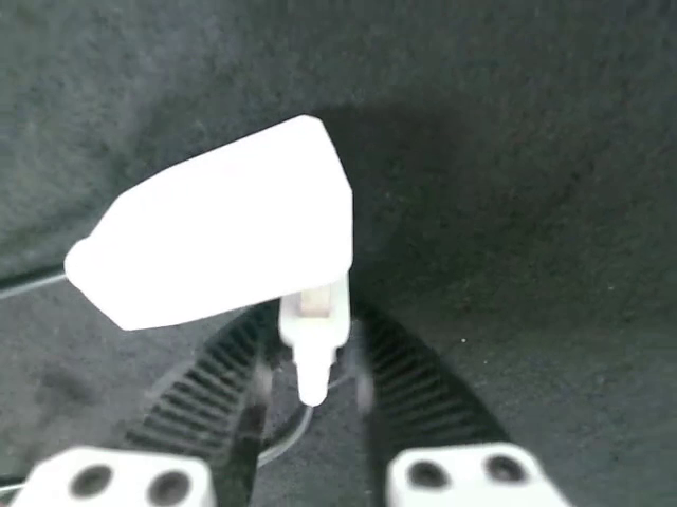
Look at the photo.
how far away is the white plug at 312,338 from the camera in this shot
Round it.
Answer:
11 cm
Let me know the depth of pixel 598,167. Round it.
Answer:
10 cm
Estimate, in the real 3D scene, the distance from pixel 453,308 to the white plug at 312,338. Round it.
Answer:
4 cm
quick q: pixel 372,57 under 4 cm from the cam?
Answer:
Nope
